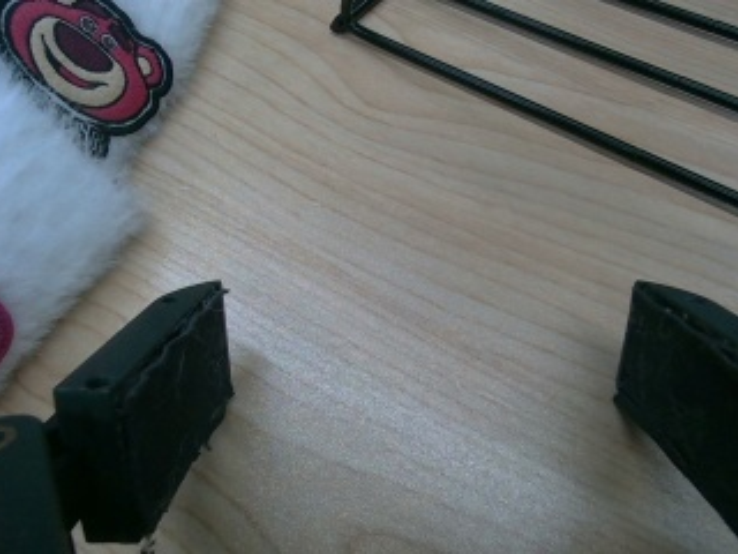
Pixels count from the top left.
Q1. quick check: the point at (591, 264) or the point at (358, 28) closer to cam?
A1. The point at (591, 264)

Q2. Does the point at (471, 114) lie beyond 10 inches of the camera? Write 1 for yes and 0 for no.
A2. 0

Q3. Determine whether the point at (637, 432) is located at a distance greater than 7 inches from the camera. Write 1 for yes and 0 for no.
A3. 0

